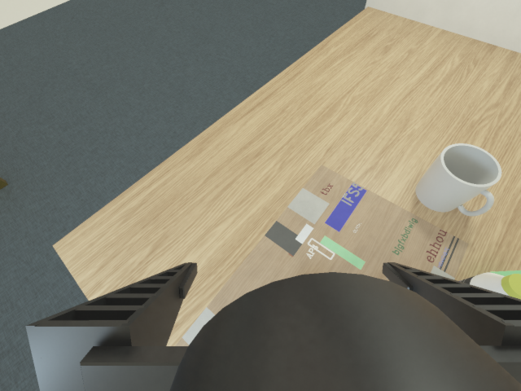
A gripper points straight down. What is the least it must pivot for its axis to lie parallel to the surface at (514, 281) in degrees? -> 89
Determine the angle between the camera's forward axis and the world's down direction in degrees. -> 30
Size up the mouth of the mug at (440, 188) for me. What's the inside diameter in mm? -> 89
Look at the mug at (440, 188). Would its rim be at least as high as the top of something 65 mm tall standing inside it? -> yes
